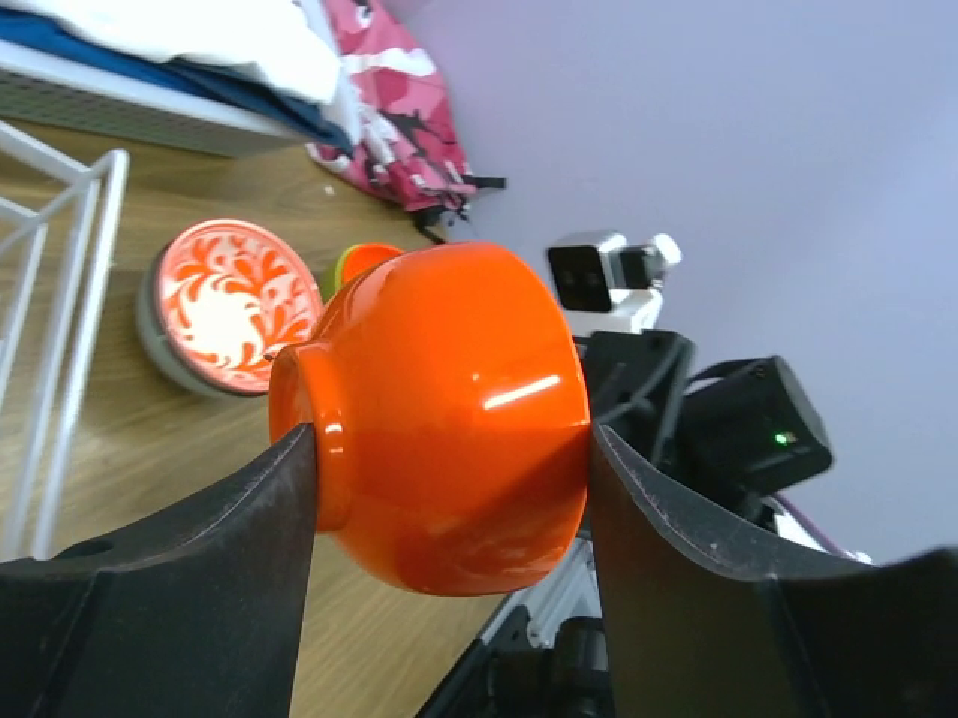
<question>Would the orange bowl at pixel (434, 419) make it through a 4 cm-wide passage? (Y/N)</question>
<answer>N</answer>
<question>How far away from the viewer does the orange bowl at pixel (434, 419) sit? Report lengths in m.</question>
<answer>0.129 m</answer>
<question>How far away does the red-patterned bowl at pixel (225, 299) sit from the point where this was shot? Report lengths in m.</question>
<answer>0.407 m</answer>
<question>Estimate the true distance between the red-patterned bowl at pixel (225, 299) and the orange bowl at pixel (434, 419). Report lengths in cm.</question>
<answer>33.1 cm</answer>
